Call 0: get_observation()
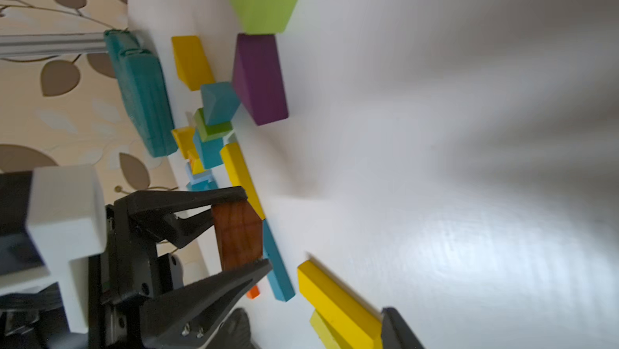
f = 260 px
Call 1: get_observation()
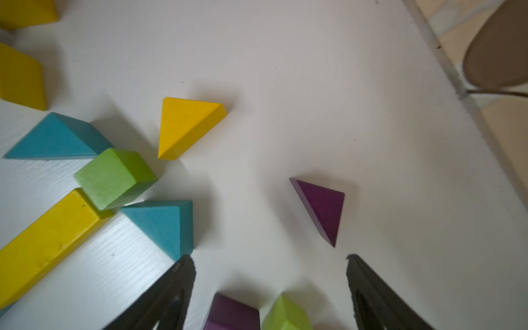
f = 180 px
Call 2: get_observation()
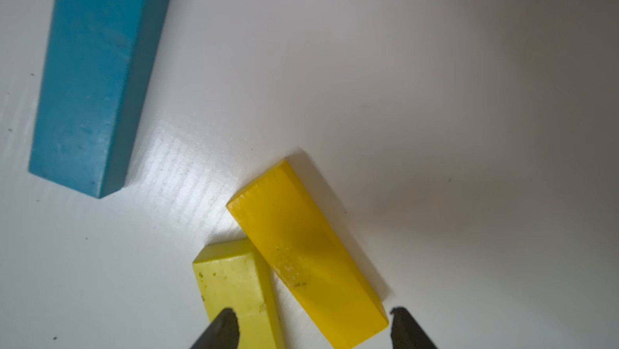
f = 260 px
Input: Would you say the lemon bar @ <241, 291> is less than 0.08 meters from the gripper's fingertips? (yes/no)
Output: Yes
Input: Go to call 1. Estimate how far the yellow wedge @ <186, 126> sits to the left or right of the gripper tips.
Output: Left 0.062 meters
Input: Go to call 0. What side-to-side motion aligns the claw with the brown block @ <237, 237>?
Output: Left 0.056 meters
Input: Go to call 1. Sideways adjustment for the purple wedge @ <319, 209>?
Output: Right 0.040 meters
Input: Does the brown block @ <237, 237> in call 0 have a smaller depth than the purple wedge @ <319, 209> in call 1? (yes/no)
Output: No
